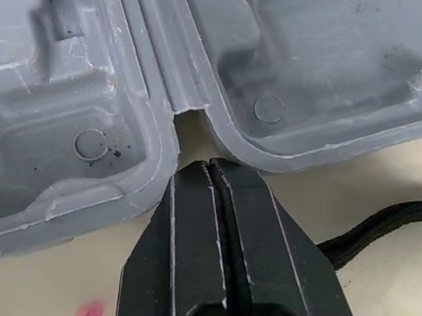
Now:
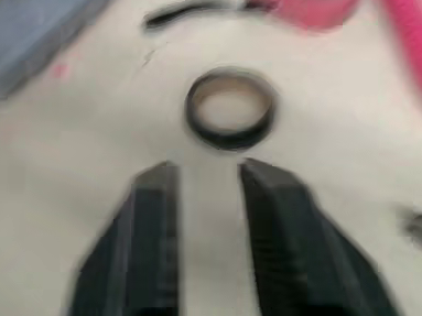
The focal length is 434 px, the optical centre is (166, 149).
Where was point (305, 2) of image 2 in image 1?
out of view
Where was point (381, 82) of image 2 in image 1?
out of view
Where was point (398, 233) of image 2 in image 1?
out of view
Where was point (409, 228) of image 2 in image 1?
out of view
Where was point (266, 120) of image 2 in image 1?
out of view
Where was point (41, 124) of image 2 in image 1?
out of view
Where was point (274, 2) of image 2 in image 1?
out of view
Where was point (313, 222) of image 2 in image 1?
on the gripper
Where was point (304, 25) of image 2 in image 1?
out of view
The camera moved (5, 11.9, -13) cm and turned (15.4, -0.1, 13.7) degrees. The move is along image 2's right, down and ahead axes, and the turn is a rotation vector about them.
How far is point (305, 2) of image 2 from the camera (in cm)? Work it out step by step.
Match in image 1: out of view, so can't triangulate
Depth ≈ 22.5 cm
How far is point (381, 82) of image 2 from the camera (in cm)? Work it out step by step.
Match in image 1: out of view, so can't triangulate
Depth ≈ 20.5 cm
